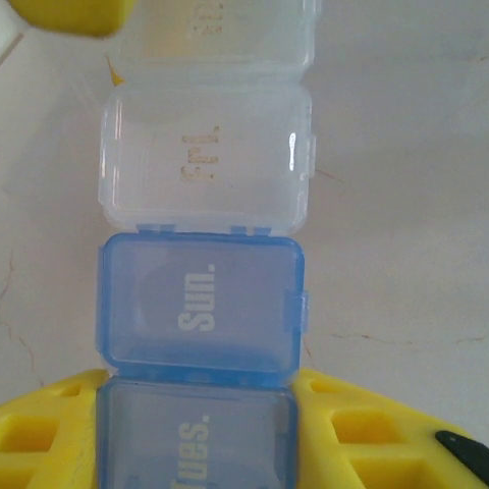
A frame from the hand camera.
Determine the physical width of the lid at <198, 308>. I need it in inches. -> 1.1 in
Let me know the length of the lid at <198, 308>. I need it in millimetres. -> 40 mm
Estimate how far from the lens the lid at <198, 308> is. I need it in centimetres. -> 7.6 cm
